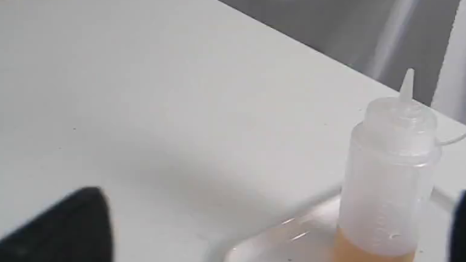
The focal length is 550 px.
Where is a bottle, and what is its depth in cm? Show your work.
Position in the image: (395, 146)
Opposite edges: (345, 176), (427, 196)
Span in the image = √((427 − 345)² + (196 − 176)²) = 84 px
Real span ≈ 6.5 cm
Depth = focal length × real span ÷ span in the image = 550 × 6.5 ÷ 84 = 42.6 cm
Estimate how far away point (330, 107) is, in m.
0.76
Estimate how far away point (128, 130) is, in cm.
67.2
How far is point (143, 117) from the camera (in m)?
0.70
